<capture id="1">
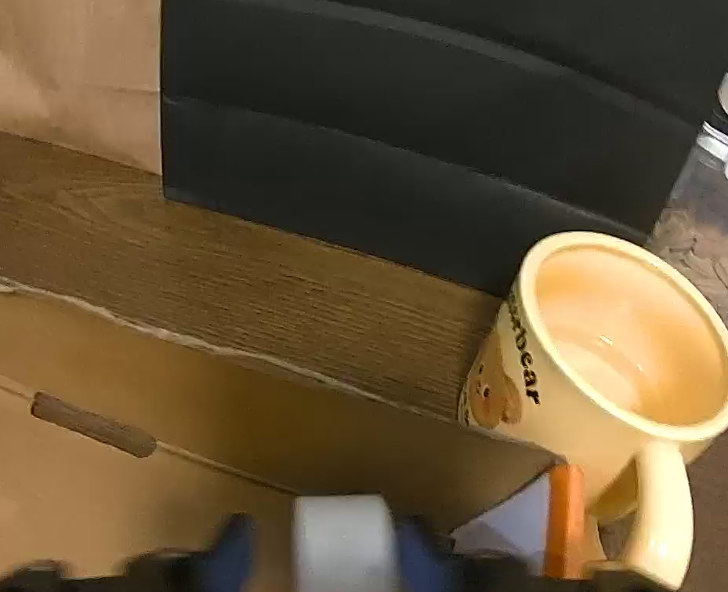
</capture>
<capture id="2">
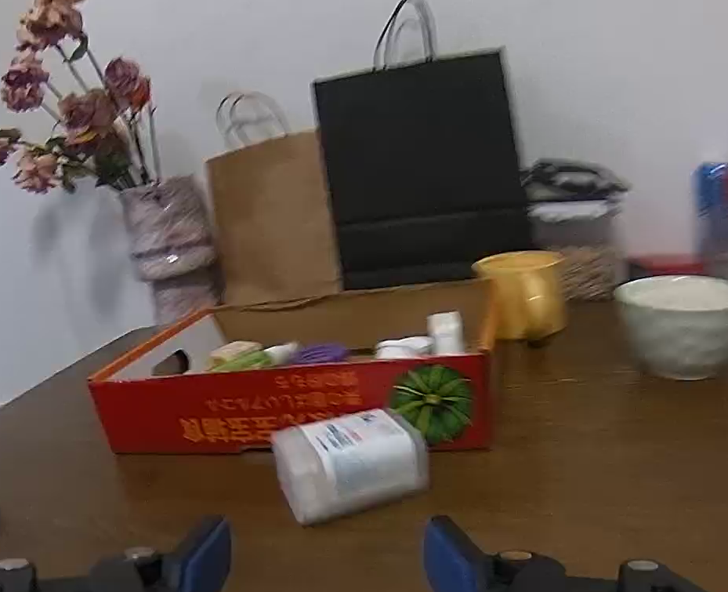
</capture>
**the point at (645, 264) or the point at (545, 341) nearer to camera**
the point at (545, 341)

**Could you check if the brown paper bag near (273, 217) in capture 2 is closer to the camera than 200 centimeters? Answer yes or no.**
yes

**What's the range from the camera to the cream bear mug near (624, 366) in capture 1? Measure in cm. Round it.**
23 centimeters

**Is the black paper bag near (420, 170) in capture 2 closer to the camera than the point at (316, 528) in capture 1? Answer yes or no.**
no

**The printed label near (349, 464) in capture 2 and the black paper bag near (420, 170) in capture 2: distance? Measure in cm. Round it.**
48 centimeters

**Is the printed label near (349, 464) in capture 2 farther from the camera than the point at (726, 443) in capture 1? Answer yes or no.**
yes

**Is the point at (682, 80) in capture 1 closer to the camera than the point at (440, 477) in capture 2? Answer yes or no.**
yes

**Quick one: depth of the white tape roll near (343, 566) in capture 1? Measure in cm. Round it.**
14 centimeters

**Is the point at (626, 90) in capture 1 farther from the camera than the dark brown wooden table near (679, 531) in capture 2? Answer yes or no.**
no

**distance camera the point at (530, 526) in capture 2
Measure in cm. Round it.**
30 centimeters

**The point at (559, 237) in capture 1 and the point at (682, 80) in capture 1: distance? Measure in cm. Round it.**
9 centimeters

